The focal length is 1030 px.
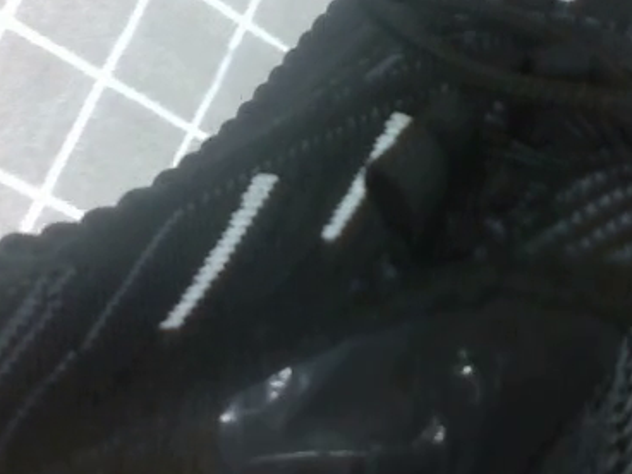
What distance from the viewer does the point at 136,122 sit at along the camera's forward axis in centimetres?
38.5

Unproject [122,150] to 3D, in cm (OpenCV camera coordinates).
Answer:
(-7.1, -3.2, 38.2)

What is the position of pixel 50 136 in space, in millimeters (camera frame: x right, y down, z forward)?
(-94, -36, 369)

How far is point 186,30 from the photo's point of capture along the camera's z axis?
394 mm

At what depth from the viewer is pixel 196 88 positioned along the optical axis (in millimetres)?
396

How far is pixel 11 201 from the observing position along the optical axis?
1.190ft

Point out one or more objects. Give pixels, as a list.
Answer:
- shoe (524, 114)

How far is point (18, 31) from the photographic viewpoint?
0.362 meters

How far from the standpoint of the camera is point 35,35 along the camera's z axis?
1.199 feet

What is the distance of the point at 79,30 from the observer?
0.373 m

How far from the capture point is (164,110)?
1.280 ft
